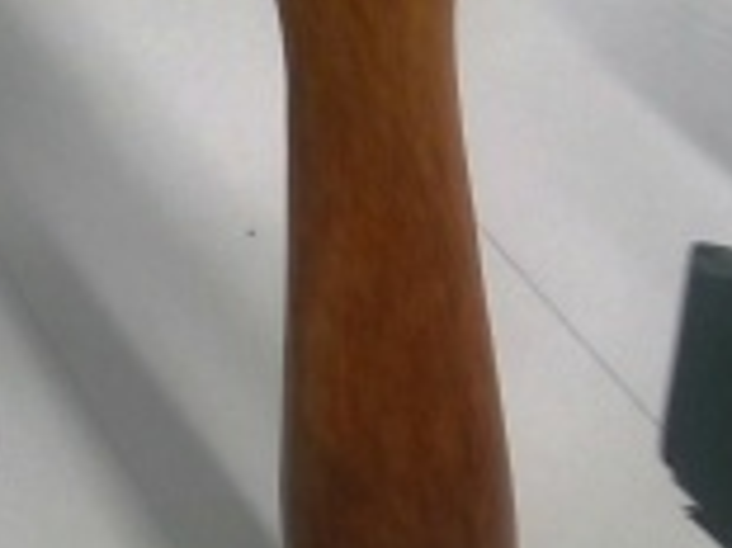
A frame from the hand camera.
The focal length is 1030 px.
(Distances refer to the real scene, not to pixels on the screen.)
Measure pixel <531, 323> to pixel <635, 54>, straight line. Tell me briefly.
From pixel <531, 323> to pixel <635, 54> it is 77 mm.

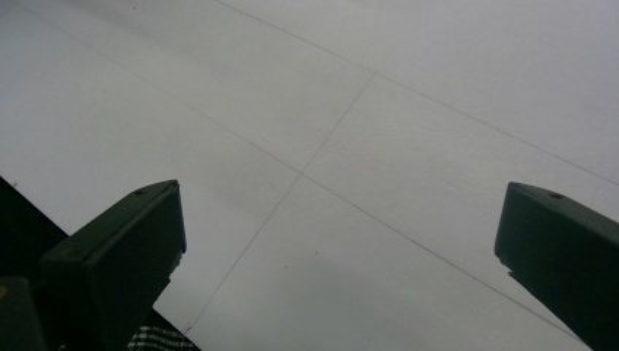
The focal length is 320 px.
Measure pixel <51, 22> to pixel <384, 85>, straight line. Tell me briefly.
From pixel <51, 22> to pixel <384, 85> it is 281 mm.

